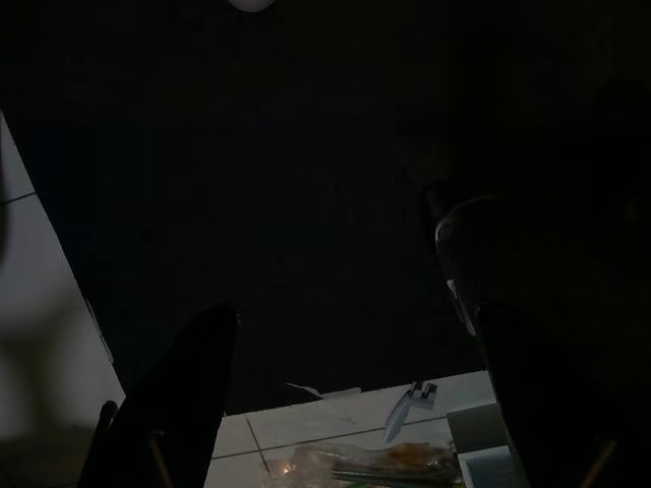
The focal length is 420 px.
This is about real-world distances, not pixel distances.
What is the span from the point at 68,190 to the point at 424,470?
2.545ft

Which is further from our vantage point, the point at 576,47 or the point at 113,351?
the point at 113,351

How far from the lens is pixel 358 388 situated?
2.360 ft

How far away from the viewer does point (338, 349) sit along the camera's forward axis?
2.294ft

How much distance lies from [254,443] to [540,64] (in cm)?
78.1

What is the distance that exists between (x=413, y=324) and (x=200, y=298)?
354mm

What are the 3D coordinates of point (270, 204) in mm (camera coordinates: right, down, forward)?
(-91, -59, 654)

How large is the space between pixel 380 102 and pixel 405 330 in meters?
0.36

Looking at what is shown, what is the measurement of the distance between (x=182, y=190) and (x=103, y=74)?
0.683ft

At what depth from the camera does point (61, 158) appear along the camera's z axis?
0.68 metres

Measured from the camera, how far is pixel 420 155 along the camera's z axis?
60.8 cm

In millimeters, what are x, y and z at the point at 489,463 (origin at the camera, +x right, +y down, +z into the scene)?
(237, 322, 608)

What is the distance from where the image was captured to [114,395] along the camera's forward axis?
2.581ft

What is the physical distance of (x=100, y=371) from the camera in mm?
779

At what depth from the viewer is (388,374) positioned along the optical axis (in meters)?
0.70

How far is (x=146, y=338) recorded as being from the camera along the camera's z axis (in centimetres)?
73.6

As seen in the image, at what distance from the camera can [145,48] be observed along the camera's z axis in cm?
61.8

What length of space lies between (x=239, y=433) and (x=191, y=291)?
0.29 m

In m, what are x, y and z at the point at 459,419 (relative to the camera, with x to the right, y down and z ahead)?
(0.214, 0.288, 0.679)
